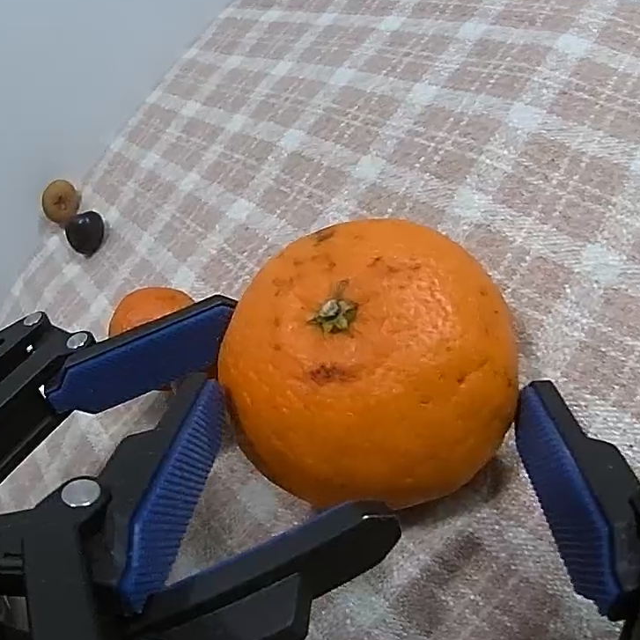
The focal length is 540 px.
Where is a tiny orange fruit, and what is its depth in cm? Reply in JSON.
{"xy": [366, 361], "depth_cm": 10.3}
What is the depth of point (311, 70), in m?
0.26
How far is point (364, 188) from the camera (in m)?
0.20
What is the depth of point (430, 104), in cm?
20.5
